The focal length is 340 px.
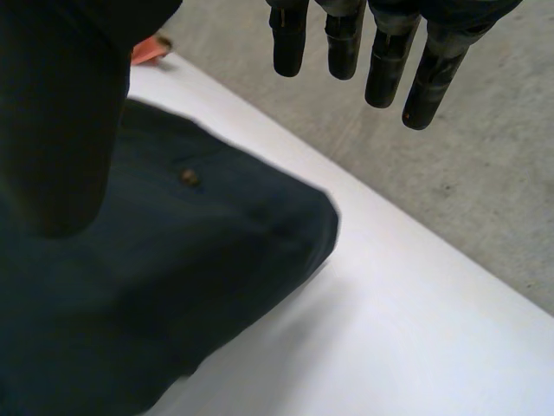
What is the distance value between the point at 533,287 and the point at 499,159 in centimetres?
20.8

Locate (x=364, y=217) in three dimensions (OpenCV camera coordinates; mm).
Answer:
(132, 18, 496)

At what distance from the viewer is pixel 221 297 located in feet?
0.630

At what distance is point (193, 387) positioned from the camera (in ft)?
0.594

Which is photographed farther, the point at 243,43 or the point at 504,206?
the point at 243,43

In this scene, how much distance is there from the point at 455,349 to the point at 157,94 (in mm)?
516

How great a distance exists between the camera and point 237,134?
54.6 cm

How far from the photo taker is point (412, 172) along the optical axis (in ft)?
1.973

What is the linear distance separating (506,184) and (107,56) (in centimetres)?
60.8

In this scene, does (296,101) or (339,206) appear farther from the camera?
(296,101)

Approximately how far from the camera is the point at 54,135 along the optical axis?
0.069 metres

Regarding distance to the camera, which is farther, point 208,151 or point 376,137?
point 376,137

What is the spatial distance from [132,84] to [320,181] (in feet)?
1.066

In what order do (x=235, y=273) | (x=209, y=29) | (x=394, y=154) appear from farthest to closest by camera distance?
1. (x=209, y=29)
2. (x=394, y=154)
3. (x=235, y=273)

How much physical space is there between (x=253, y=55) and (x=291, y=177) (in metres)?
0.538

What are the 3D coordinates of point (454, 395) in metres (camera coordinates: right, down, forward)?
(0.143, 0.150, 0.266)

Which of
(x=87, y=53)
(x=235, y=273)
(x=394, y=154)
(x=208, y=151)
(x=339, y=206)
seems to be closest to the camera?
(x=87, y=53)

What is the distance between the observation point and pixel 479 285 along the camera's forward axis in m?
0.485

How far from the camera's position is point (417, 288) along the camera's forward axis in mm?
387

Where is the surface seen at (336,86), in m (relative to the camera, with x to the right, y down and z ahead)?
(0.119, -0.228, 0.652)

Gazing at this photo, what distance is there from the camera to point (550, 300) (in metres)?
0.520

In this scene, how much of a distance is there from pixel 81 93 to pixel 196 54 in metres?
0.850

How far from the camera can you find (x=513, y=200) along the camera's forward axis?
0.526m
